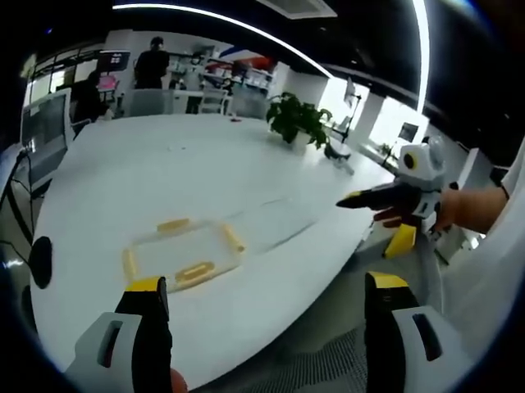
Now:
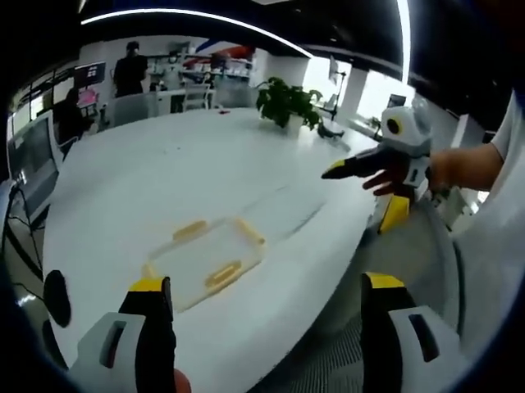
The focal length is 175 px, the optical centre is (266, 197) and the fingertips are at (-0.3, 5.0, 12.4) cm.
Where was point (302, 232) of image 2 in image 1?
[284, 246]
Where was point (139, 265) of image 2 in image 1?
[120, 248]
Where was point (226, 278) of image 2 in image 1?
[198, 276]
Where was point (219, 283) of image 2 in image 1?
[190, 280]
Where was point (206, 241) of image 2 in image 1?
[188, 239]
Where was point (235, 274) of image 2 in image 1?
[208, 274]
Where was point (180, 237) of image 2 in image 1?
[164, 230]
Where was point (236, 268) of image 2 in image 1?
[209, 269]
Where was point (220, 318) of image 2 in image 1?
[185, 312]
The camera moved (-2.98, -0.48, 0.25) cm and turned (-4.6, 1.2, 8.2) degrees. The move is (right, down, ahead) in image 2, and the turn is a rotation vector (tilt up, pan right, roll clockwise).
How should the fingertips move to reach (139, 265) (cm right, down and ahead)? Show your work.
Match in image 1: (120, 248)
Lens distortion: too large to triangulate
Depth ~ 20.4 cm
Right of the camera ~ -20.1 cm
Down from the camera ~ 10.8 cm
From the fingertips = (right, down, depth) - fingertips = (-20.1, 10.8, 20.4) - (-0.3, 5.0, 12.4) = (-19.8, 5.8, 8.0) cm
Between the fingers? no
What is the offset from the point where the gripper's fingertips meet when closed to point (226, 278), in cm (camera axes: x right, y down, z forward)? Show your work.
Match in image 1: (198, 276)
Lens distortion: too large to triangulate
Depth ~ 21.8 cm
Right of the camera ~ -5.5 cm
Down from the camera ~ 11.3 cm
From the fingertips = (right, down, depth) - fingertips = (-5.5, 11.3, 21.8) - (-0.3, 5.0, 12.4) = (-5.2, 6.3, 9.4) cm
Between the fingers? no
